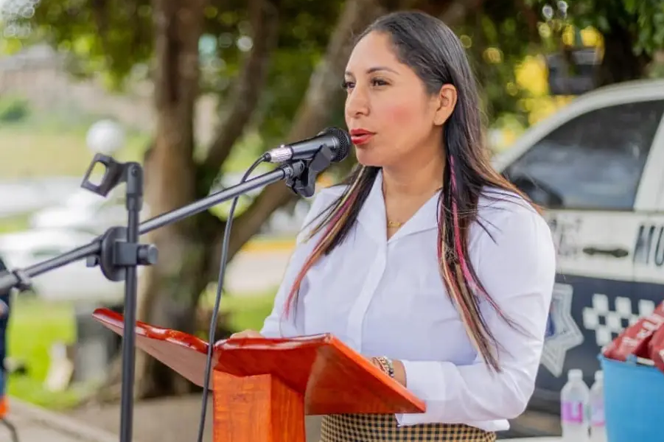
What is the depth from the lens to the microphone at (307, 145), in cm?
419.1
